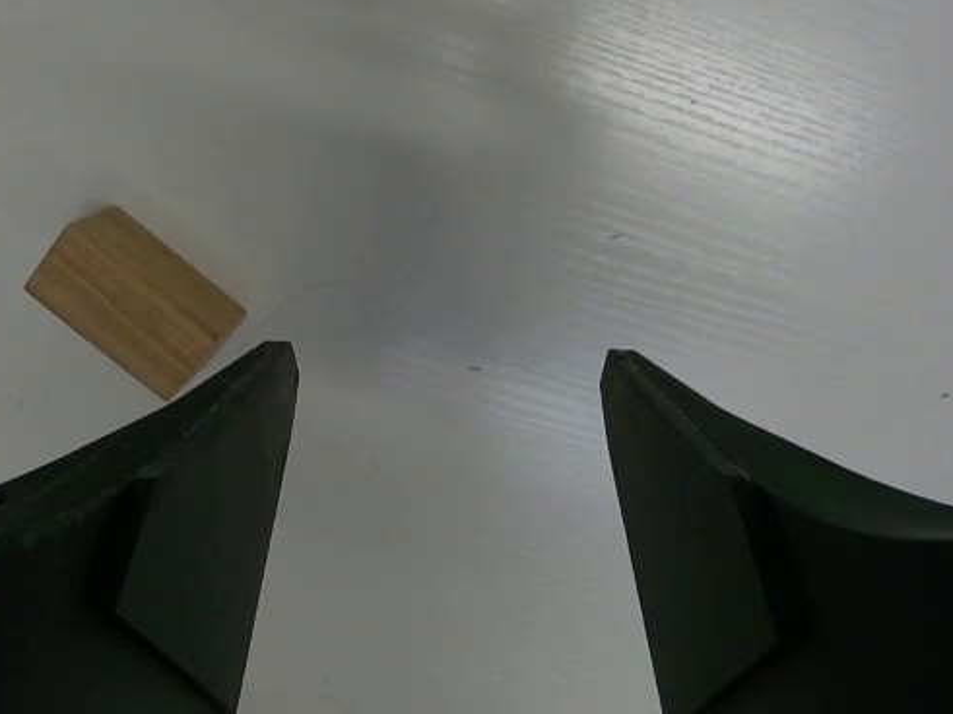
need width of the small brown block at 107,278
=> Approx. 3.9cm
The small brown block at 107,278 — real length?
=> Approx. 6.0cm
